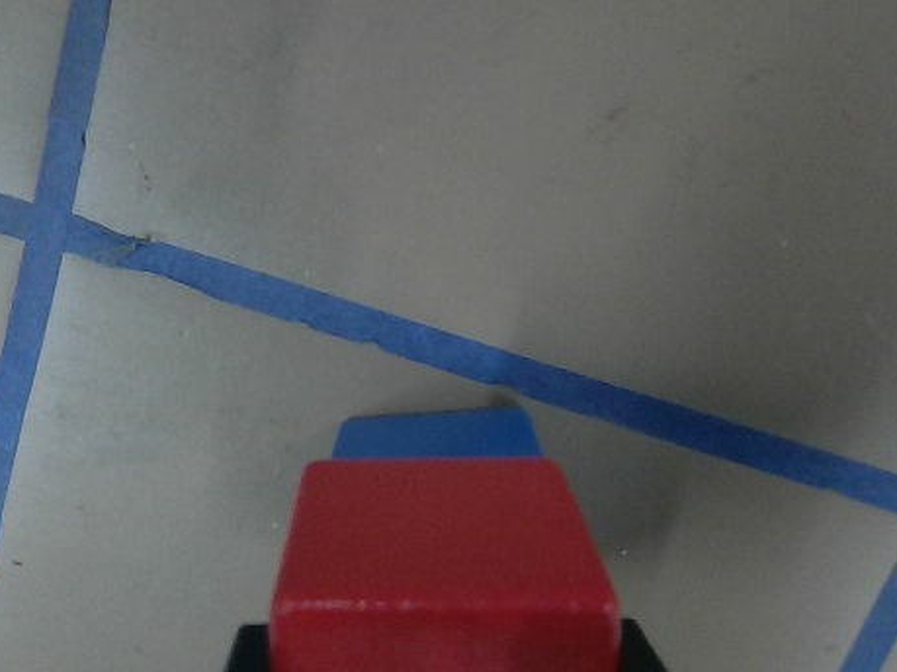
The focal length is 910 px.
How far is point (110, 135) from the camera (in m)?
0.220
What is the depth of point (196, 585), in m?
0.250
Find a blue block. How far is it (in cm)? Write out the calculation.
Pixel: (440, 434)
Edge pixels: (338, 435), (533, 430)
Apparent size = sqrt((533 - 338)**2 + (435 - 430)**2) = 195 px
Actual size ~ 4.7 cm
Depth = focal length * actual size / apparent size = 910 * 4.7 / 195 = 21.9 cm
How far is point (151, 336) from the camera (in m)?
0.233
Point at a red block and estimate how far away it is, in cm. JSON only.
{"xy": [444, 600], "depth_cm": 13.0}
